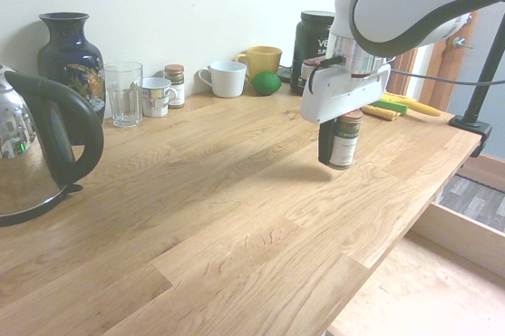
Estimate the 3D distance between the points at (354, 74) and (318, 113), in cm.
8.7
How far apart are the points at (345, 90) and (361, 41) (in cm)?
14.3
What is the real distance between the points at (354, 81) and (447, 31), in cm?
15.5
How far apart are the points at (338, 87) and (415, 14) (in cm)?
18.5
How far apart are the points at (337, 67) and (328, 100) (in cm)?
5.6
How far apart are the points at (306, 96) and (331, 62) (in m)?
0.06
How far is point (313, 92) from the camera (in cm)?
52.3
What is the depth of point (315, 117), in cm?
53.0
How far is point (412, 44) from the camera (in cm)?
39.0
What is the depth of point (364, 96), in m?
0.60
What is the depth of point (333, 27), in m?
0.54
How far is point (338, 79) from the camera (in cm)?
52.8
